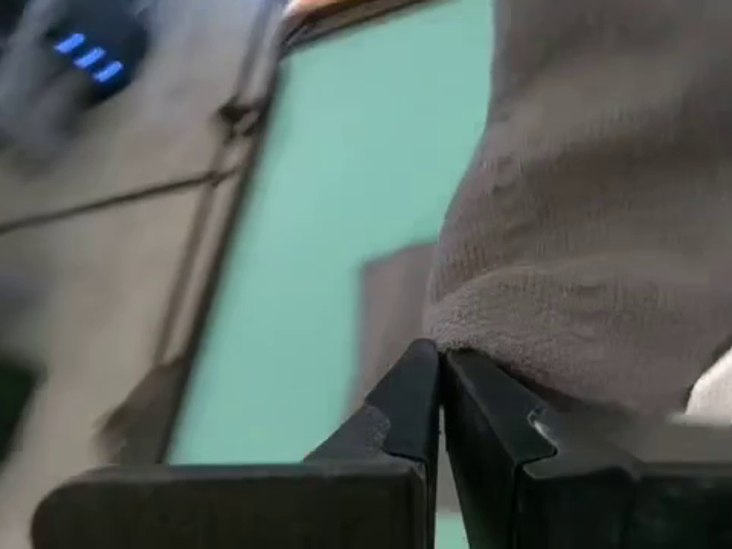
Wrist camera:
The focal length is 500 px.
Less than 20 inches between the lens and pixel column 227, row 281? no
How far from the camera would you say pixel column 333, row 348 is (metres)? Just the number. 0.521
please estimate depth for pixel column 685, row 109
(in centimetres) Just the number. 11.8
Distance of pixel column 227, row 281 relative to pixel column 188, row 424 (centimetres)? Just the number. 18.2
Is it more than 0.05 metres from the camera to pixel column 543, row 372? yes
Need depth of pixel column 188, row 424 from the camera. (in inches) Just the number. 22.9
